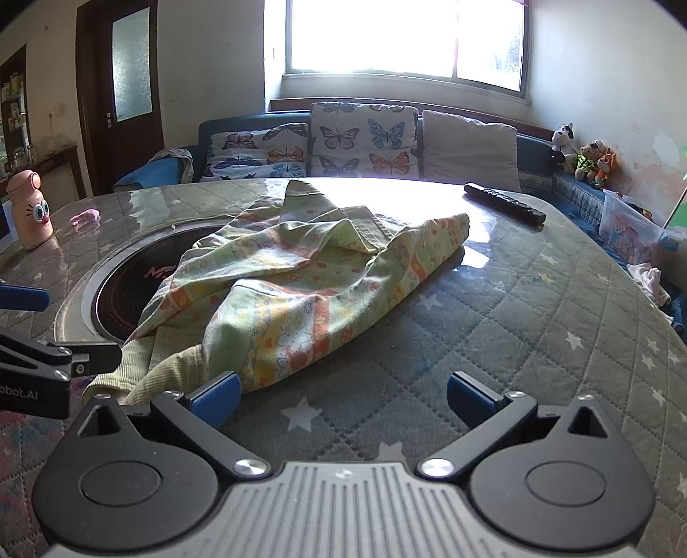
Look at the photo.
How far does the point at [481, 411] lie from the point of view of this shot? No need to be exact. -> 0.10 m
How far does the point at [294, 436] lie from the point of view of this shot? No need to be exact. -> 0.17 m
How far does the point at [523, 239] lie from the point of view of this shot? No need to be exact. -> 0.40 m
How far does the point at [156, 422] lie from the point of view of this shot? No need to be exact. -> 0.07 m
